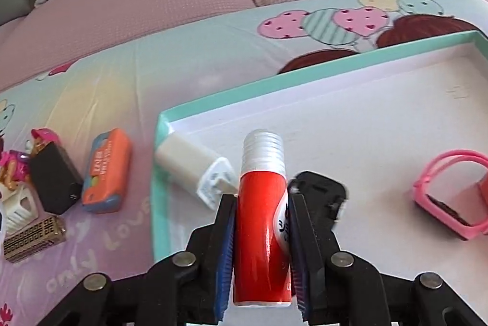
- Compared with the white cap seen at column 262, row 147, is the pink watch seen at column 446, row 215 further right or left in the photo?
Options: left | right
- right
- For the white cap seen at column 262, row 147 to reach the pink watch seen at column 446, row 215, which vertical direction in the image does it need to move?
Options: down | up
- down
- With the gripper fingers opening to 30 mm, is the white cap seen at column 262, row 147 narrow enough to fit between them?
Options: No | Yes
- Yes
